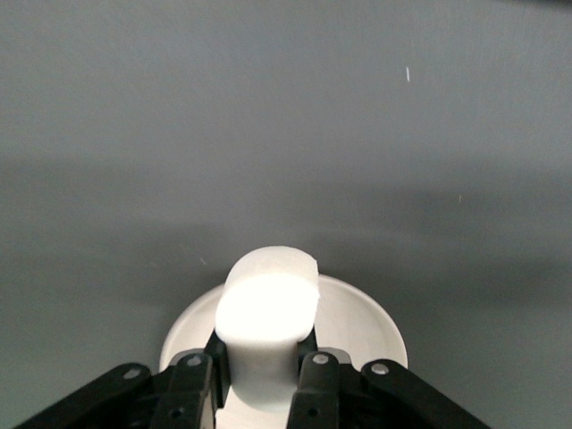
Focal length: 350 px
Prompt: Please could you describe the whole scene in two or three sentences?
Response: Two black gripper fingers with visible screws reach in from the bottom of the view, on either side of a white, rounded, bulb-like object that is very bright in the middle. Behind it is a round, off-white, dish-like object. The rest of the view is a plain grey surface with soft shadows and a few small light specks.

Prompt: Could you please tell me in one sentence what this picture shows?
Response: A black two-fingered gripper is around a bright white, rounded object that looks like a light bulb, with a round white dish-like object behind it.

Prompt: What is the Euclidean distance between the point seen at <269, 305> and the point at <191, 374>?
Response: 0.04 meters

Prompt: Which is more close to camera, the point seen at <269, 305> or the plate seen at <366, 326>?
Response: the point seen at <269, 305>

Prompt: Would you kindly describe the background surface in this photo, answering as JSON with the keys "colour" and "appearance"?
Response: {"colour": "grey", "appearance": "plain and mostly smooth, with soft darker shadows and a few small pale marks"}

